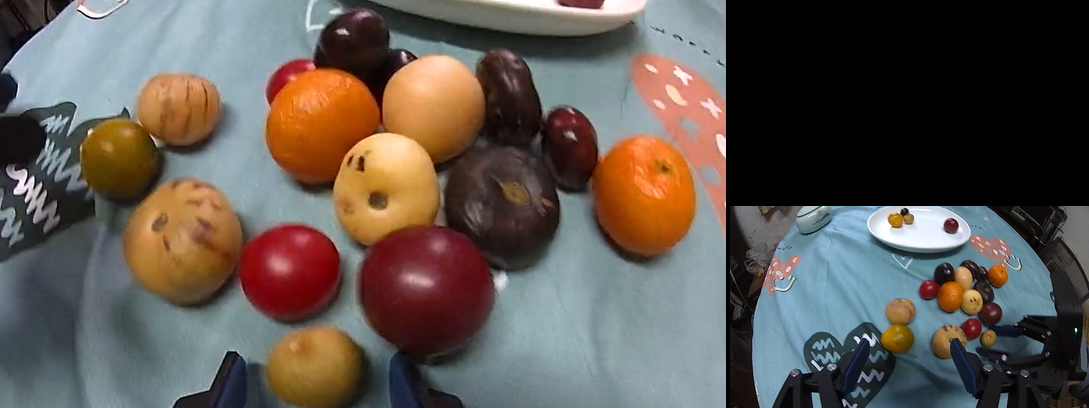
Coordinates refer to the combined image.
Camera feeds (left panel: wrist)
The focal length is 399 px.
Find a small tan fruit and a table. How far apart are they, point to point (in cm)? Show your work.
Small tan fruit: pixel (316, 367), depth ≈ 10.7 cm
Table: pixel (616, 388), depth ≈ 10.4 cm
Difference across the image ≈ 10.4 cm
Depth difference = 10.7 - 10.4 = 0.3 cm
Total distance = √(difference across the image² + depth difference²) = √(10.4² + 0.3²) = 10.4 cm
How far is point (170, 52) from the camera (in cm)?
23.1
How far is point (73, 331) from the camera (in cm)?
14.8
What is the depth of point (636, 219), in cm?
10.5
